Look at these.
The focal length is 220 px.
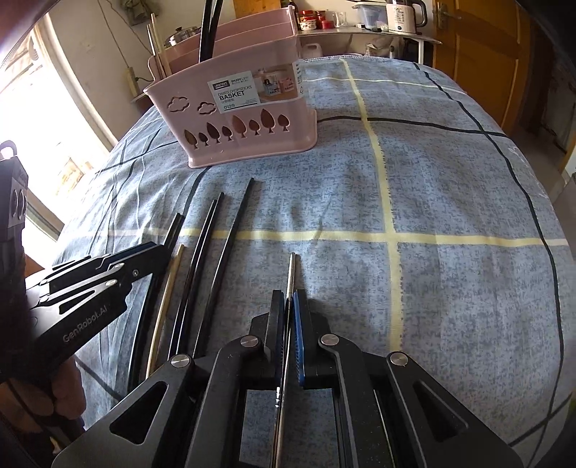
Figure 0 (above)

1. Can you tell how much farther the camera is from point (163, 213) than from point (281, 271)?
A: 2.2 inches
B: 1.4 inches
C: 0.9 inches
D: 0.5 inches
A: 2.2 inches
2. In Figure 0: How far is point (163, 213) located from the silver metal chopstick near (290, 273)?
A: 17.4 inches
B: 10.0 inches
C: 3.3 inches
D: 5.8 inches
D: 5.8 inches
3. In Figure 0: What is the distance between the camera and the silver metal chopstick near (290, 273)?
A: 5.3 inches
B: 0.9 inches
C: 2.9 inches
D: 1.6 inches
A: 5.3 inches
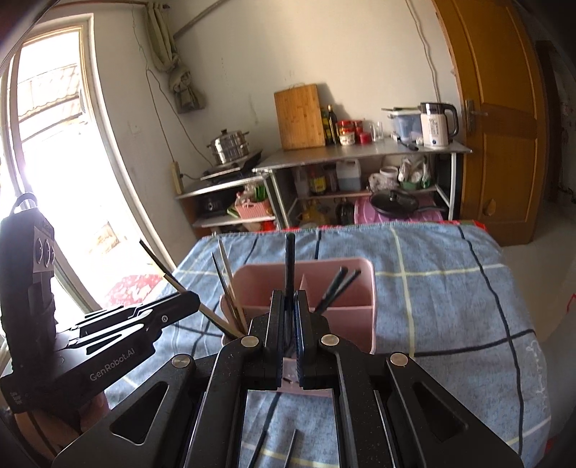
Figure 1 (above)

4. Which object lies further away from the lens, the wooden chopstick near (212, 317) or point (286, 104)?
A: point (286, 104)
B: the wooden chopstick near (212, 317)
A: point (286, 104)
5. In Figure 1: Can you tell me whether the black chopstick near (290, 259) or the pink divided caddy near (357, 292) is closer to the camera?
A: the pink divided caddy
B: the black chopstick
B: the black chopstick
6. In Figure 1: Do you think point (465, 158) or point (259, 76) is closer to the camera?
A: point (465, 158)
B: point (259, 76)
A: point (465, 158)
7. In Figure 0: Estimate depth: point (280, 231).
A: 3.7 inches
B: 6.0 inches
B: 6.0 inches
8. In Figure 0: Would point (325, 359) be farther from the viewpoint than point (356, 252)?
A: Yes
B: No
B: No
